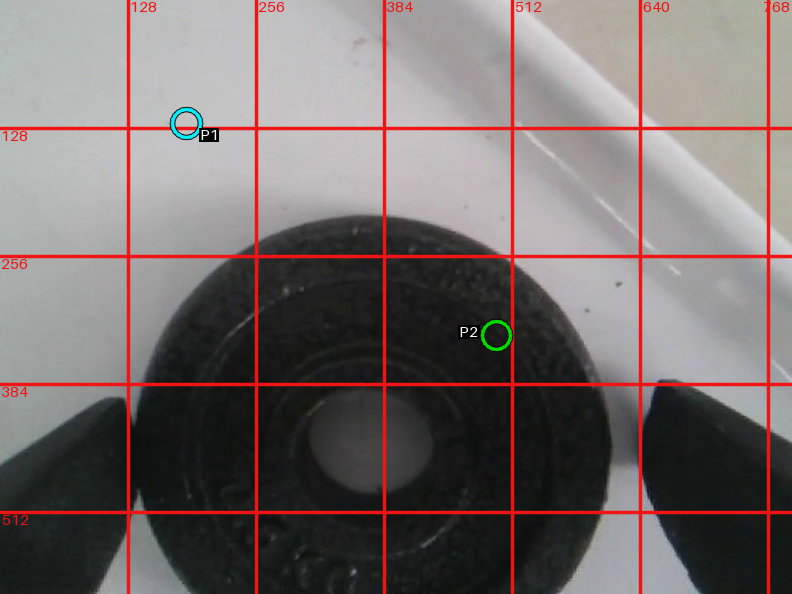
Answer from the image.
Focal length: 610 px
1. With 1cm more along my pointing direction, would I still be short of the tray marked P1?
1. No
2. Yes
2.
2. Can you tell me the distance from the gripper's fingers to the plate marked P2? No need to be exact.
3cm
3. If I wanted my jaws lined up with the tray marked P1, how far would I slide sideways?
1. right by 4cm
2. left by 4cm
2.
